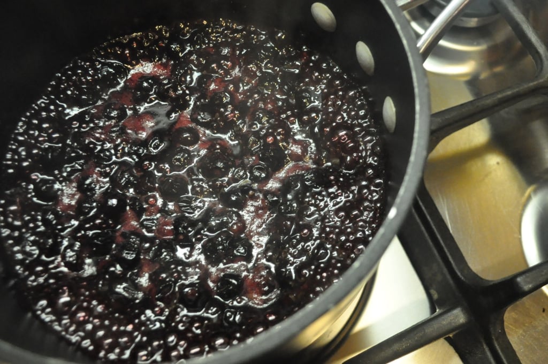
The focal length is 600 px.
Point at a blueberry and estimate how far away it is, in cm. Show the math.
Position in the image: (215, 164)
Opposite edges: (198, 168), (233, 159)
Apparent size = √((233 - 198)² + (168 - 159)²) = 36 px
True size ≈ 1.5 cm
Depth = focal length · true size / apparent size = 600 · 1.5 / 36 = 25.0 cm
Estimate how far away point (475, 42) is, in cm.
28.2
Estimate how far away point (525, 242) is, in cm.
25.3
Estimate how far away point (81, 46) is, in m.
0.271
